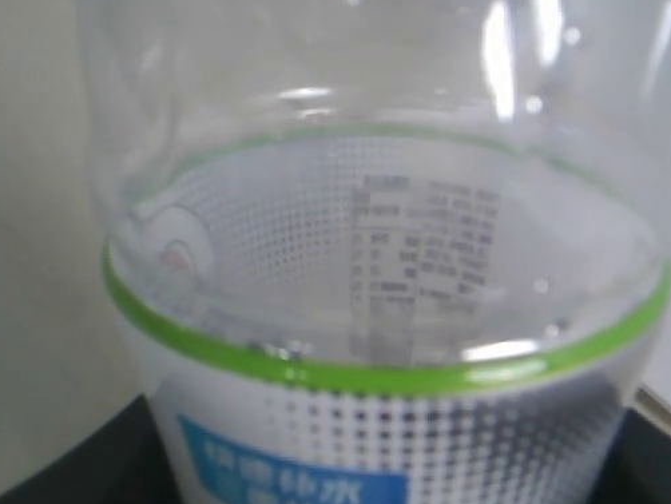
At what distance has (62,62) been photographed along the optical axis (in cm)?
36.0

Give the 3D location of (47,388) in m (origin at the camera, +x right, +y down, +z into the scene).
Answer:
(-0.087, 0.041, 0.209)

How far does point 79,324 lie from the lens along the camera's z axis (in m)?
0.229

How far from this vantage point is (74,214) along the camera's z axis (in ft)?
0.885

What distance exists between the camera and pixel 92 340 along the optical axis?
0.739 feet

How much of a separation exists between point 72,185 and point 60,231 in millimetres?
30

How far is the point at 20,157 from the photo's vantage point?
29.1 centimetres

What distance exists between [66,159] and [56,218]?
41 millimetres

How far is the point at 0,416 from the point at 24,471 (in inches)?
0.78

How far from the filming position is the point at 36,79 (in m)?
0.341

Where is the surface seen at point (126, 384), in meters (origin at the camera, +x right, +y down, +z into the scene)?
(-0.066, 0.041, 0.215)

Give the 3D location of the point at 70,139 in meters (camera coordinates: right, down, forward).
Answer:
(-0.121, -0.052, 0.307)

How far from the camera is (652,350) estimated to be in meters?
0.269

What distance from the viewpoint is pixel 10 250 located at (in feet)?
0.817

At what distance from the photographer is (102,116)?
33.0 cm
